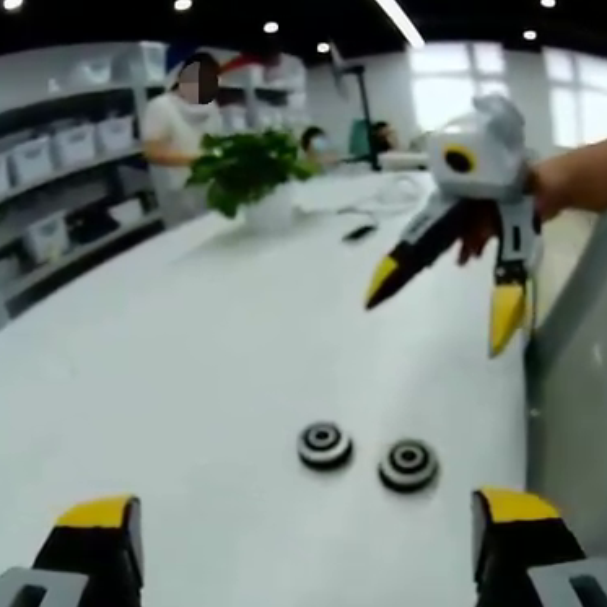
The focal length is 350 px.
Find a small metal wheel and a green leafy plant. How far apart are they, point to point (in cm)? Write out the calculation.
Small metal wheel: at (326, 446), depth ≈ 25.4 cm
Green leafy plant: at (243, 166), depth ≈ 77.1 cm
Offset in the image plane ≈ 53.0 cm
Depth offset = 77.1 - 25.4 = 51.7 cm
Distance = √(offset in the image plane² + depth offset²) = √(53.0² + 51.7²) = 74.0 cm
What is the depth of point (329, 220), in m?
0.926
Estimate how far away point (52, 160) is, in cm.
154.5
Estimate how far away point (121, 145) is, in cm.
185.1
